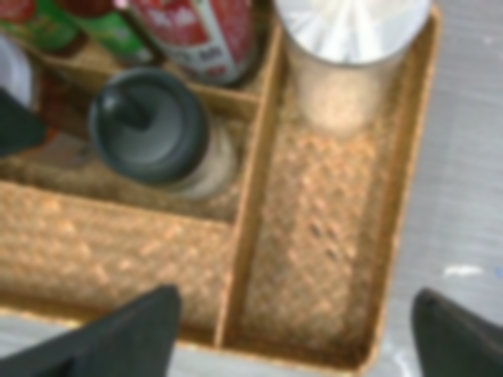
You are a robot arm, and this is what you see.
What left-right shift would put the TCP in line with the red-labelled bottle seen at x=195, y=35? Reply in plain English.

5.4 cm to the left, roughly.

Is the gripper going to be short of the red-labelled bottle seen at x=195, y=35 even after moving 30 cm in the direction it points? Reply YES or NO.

NO

